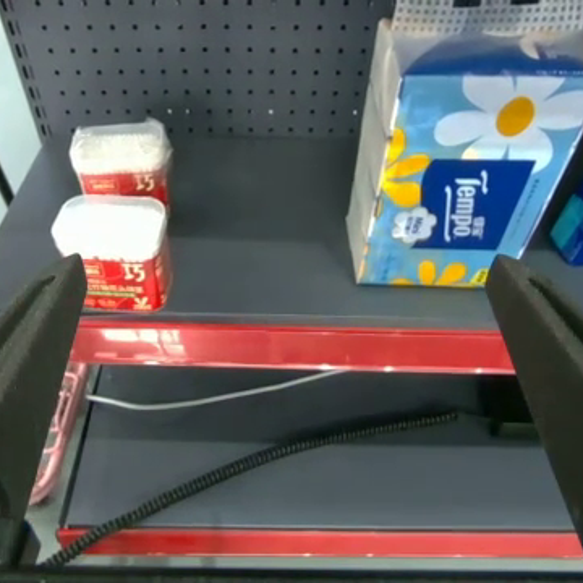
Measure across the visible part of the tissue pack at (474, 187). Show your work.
True size ≈ 21.8 cm
Edges: (467, 288), (485, 34)
Size in the image = √((485 - 467)² + (288 - 34)²) = 255 px
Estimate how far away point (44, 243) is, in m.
0.56
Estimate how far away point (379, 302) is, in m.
0.49
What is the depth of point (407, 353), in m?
0.48
